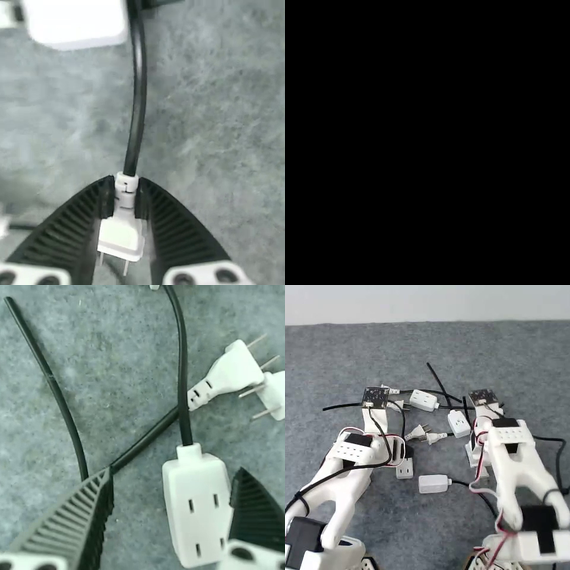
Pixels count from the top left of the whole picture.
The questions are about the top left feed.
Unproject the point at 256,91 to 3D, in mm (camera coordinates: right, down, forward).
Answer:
(50, -22, 118)

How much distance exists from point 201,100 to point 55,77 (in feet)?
0.212

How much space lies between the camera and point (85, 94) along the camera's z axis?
0.390 ft

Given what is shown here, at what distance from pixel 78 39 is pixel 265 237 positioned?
0.450ft

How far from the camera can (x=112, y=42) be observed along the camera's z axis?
3.74 inches

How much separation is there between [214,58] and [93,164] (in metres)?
0.074

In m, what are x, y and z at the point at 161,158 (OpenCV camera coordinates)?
(0.009, 0.008, 0.130)

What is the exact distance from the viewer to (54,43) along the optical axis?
0.295ft

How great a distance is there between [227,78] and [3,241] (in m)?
0.145

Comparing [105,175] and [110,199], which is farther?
[105,175]

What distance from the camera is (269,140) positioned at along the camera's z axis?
12.6 centimetres

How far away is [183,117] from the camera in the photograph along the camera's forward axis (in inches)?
4.83

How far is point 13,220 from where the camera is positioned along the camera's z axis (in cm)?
14.4

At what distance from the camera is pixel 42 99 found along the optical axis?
120 millimetres

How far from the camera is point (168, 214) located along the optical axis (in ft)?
0.330

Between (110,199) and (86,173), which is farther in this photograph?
(86,173)

